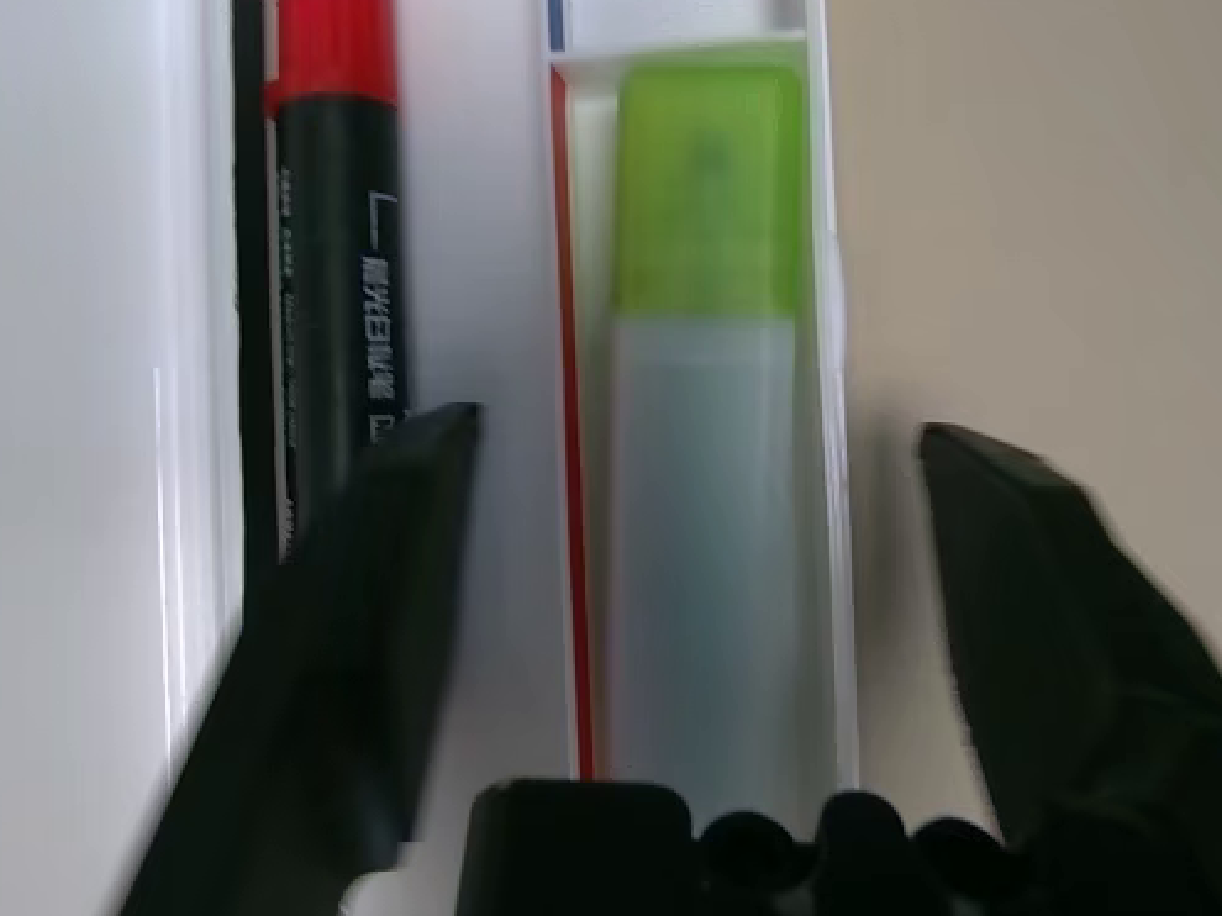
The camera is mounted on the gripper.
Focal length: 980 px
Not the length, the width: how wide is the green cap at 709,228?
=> 2.6 centimeters
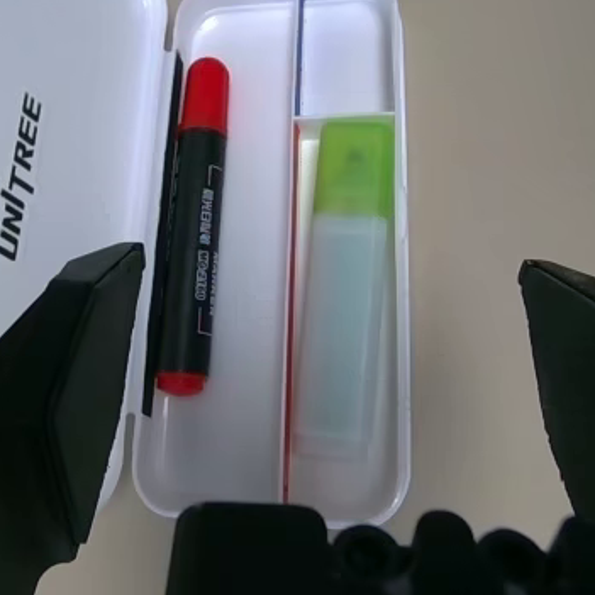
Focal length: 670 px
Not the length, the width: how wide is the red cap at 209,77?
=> 1.6 centimeters
